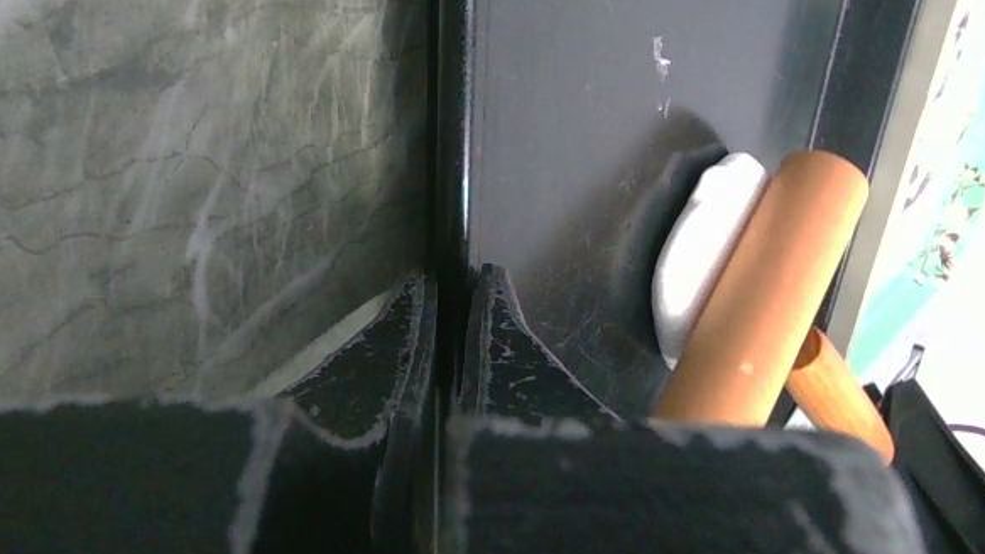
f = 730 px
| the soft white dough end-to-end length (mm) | 68 |
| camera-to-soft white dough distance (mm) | 235 |
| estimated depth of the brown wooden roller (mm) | 225 |
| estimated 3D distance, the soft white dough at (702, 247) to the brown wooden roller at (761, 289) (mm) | 22 |
